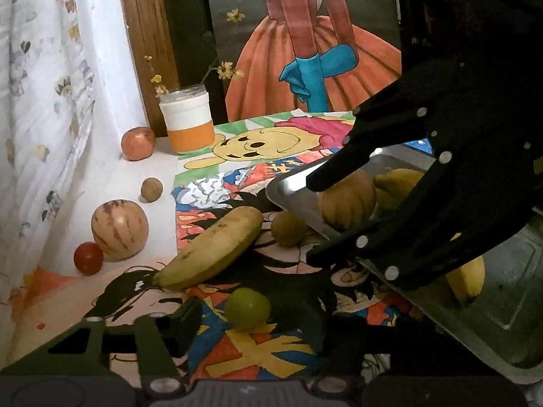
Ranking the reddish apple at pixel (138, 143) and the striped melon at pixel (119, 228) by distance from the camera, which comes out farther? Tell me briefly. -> I'd go with the reddish apple.
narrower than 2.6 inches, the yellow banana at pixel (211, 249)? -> Yes.
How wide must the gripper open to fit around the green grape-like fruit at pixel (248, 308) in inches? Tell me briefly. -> 1 inch wide.
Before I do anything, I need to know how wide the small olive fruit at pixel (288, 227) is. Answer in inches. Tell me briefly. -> I'd put it at 1 inch.
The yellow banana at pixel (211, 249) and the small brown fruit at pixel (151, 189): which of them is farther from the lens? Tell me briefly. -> The small brown fruit.
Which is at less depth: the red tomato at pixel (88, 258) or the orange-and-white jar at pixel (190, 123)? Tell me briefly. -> Looks like the red tomato.
